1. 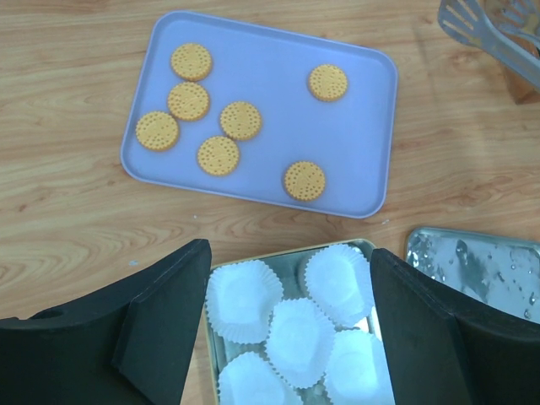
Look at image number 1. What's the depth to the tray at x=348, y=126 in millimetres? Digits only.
446

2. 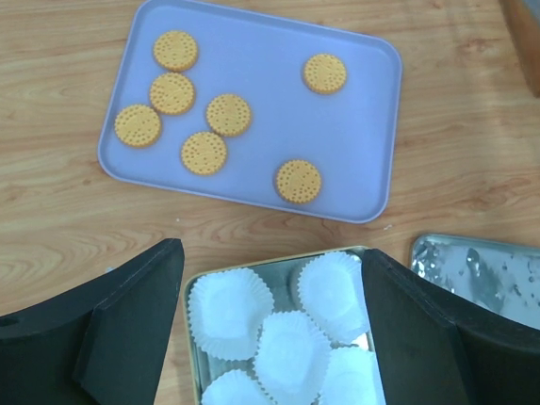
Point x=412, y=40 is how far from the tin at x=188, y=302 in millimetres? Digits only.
395

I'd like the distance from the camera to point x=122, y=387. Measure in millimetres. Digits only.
95

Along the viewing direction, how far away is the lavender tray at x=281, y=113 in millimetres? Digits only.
451

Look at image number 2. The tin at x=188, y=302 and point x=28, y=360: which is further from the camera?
tin at x=188, y=302

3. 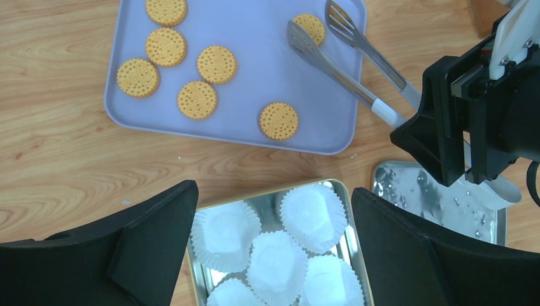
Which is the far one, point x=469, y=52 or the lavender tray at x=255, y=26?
lavender tray at x=255, y=26

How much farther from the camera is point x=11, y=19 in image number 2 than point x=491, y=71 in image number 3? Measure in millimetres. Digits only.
299

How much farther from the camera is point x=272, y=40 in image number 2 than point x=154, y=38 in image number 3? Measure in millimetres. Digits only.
134

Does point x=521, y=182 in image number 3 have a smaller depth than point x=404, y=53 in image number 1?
yes

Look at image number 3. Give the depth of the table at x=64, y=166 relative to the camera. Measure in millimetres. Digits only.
328

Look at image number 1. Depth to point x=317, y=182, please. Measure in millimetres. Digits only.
422

